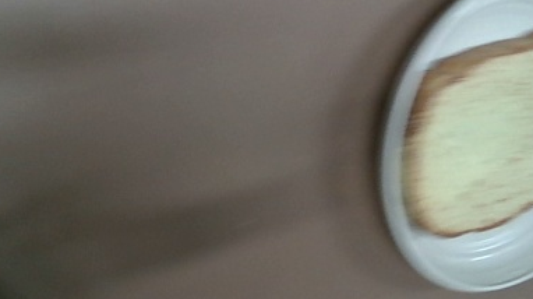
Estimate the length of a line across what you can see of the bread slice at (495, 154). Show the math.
True span ≈ 11.6 cm
Opposite edges: (491, 227), (503, 40)
Apparent span = √((503 − 491)² + (227 − 40)²) = 187 px
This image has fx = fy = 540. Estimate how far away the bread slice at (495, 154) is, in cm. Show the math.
Distance from the camera = focal length × true span ÷ apparent span = 540 × 11.6 ÷ 187 = 33.5 cm
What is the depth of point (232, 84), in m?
0.265
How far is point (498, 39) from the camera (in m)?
0.312
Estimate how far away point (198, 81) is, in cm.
25.8
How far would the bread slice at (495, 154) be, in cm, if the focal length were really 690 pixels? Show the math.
Distance from the camera = focal length × true span ÷ apparent span = 690 × 11.6 ÷ 187 = 42.8 cm
